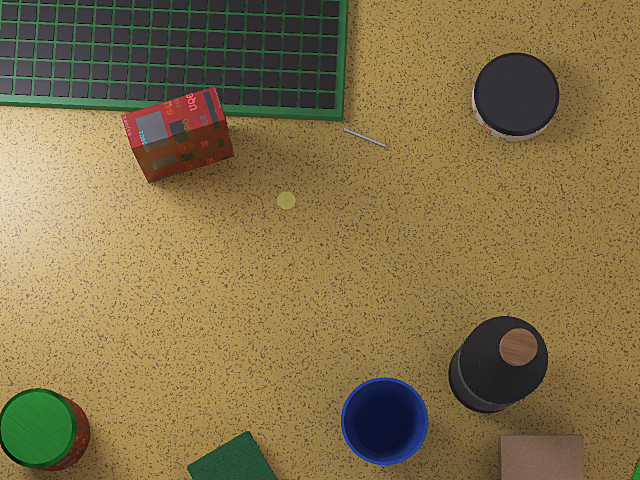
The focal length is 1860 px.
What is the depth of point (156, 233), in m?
1.853
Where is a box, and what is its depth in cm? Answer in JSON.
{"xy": [179, 134], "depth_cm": 169.3}
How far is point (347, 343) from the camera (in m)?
1.837
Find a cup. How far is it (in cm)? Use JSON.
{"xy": [384, 421], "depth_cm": 182.2}
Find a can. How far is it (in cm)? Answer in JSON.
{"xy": [43, 430], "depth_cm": 171.4}
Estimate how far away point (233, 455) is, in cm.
179.4
